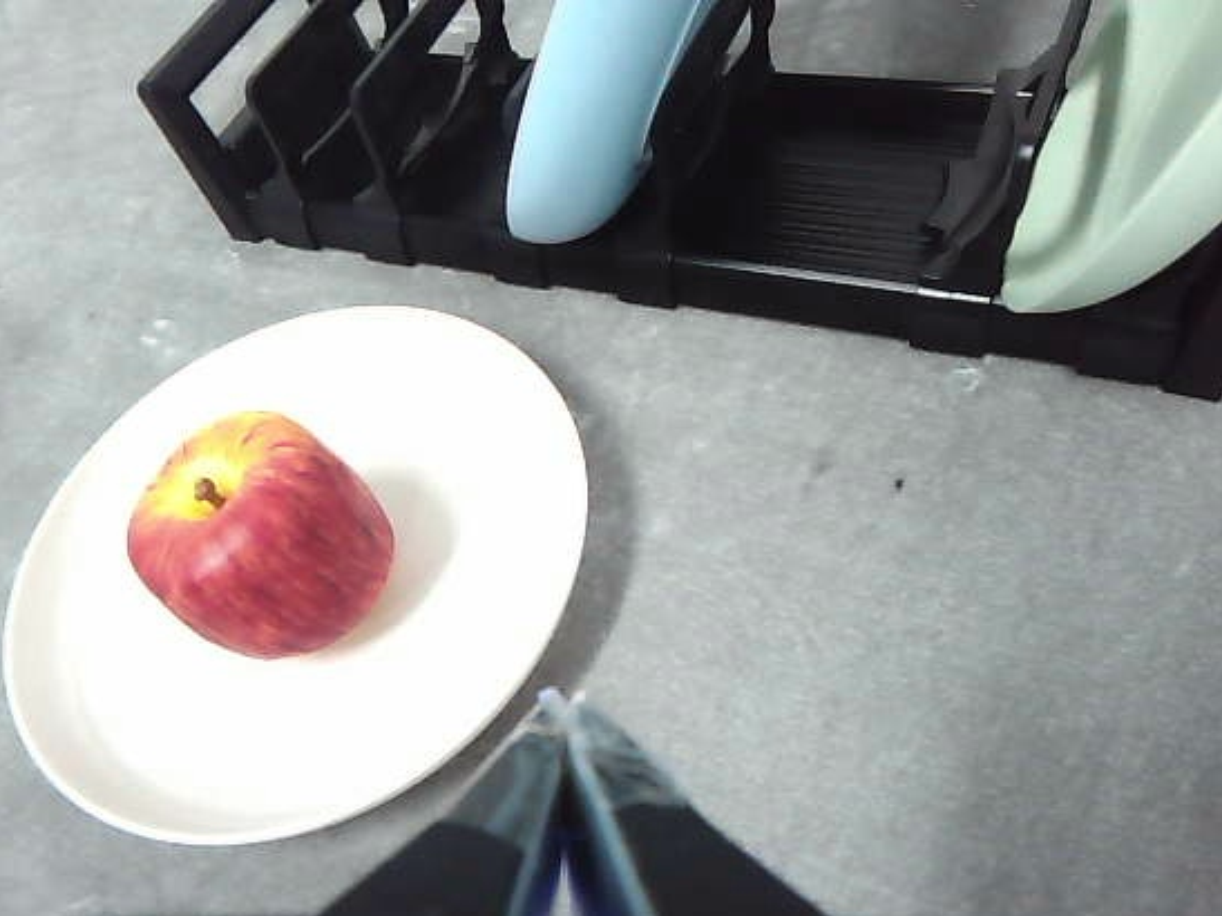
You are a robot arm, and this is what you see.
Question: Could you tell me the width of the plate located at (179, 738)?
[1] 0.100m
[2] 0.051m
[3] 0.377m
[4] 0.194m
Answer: [4] 0.194m

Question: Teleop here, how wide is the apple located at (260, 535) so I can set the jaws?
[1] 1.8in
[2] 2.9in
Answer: [2] 2.9in

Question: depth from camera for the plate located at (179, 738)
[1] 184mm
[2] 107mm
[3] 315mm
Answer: [3] 315mm

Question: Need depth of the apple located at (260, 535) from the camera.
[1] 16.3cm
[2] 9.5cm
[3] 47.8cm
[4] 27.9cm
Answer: [4] 27.9cm

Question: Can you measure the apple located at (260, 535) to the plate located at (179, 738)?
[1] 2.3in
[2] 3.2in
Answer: [2] 3.2in

